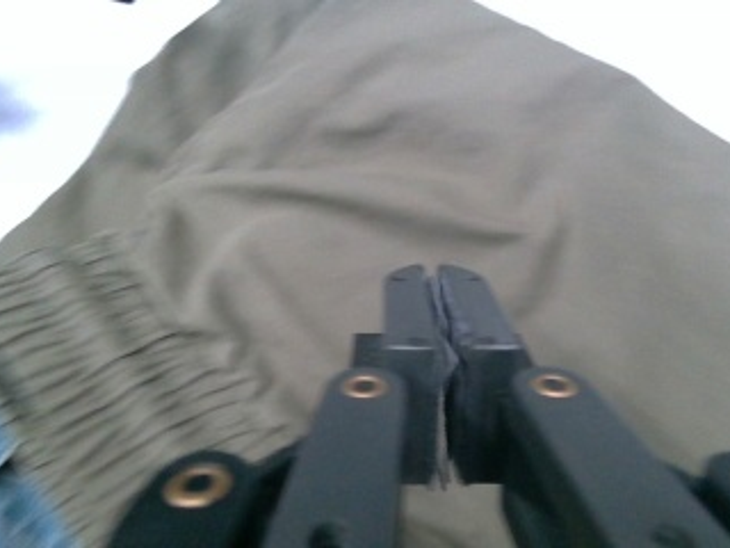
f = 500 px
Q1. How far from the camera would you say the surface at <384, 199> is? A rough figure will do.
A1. 0.20 m.

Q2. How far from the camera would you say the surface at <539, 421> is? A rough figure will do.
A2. 0.06 m.

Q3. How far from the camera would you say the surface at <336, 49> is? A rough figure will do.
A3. 0.23 m.

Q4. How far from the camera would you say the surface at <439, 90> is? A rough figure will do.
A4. 0.22 m.

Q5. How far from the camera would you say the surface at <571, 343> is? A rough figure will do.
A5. 0.18 m.

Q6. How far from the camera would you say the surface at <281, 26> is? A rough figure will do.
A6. 0.25 m.

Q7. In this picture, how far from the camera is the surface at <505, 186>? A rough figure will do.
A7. 0.20 m.

